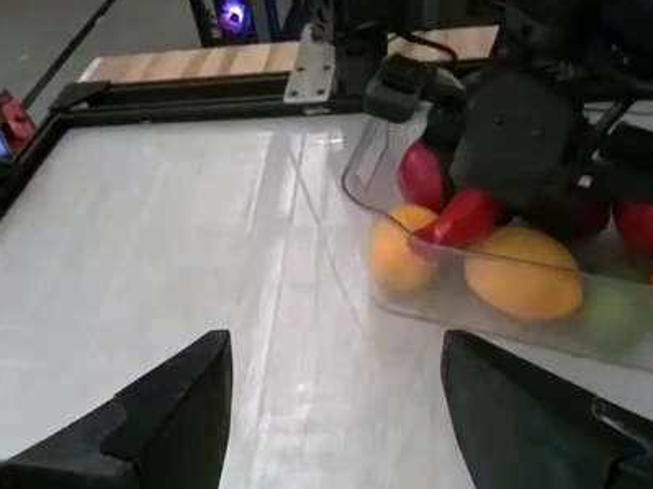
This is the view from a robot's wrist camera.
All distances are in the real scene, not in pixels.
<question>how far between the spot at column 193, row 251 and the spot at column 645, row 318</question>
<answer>I'd say 342 mm.</answer>
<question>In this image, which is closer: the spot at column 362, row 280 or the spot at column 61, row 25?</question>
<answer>The closer one is the spot at column 362, row 280.</answer>
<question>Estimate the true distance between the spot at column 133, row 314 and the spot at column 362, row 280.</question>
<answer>It comes to 186 mm.</answer>
